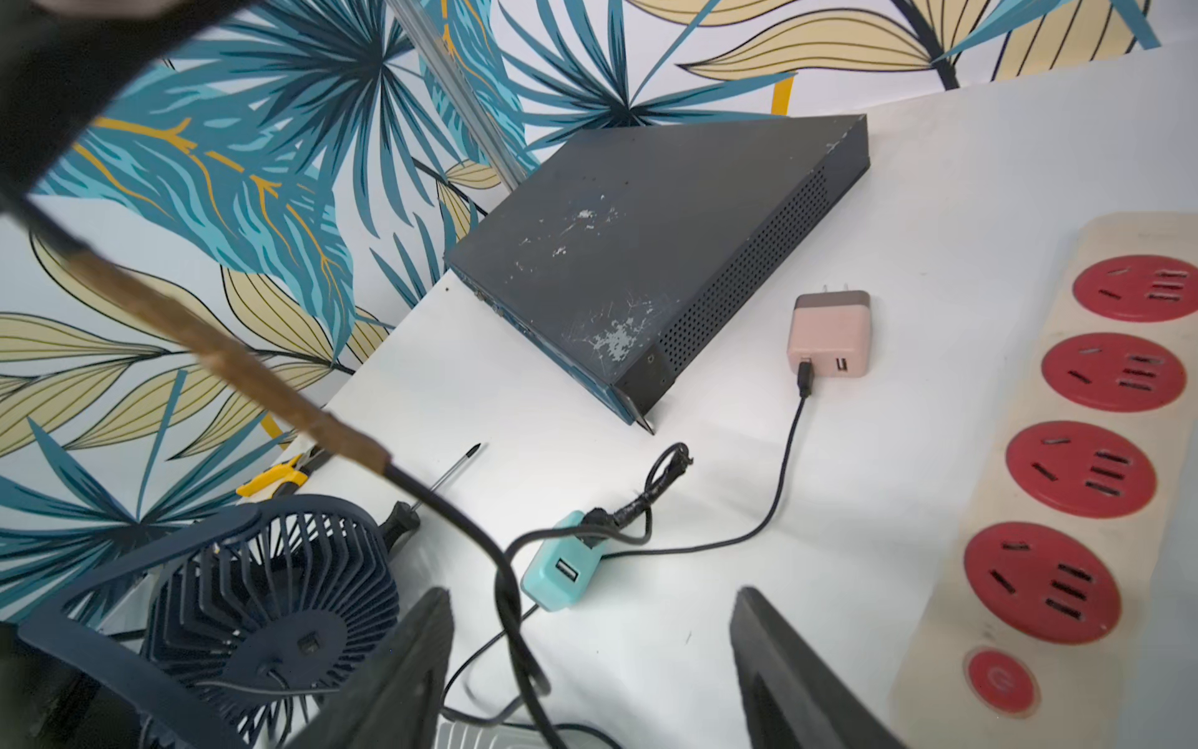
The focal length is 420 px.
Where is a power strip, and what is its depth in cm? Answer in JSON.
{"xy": [1017, 664], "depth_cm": 13.6}
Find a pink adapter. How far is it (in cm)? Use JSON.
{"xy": [830, 323], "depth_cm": 25.1}
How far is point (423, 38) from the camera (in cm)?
67.9
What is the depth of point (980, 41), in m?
0.353
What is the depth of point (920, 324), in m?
0.251
